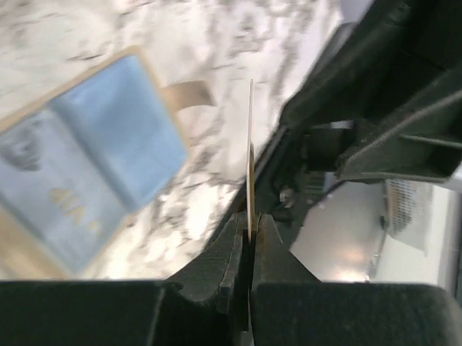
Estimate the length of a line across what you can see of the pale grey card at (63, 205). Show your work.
Actual span ≈ 9.0 cm
Edge pixels: (5, 132), (99, 250)
Span in pixels = √((99 − 5)² + (250 − 132)²) = 151 px
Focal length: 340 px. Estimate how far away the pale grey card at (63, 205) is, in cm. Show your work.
Distance = focal length × actual span / span in pixels = 340 × 9.0 / 151 = 20.3 cm
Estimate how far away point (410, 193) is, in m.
0.91
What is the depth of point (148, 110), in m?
0.26
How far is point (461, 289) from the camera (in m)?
2.17
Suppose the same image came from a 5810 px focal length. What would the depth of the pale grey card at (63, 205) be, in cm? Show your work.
Distance = focal length × actual span / span in pixels = 5810 × 9.0 / 151 = 346.3 cm
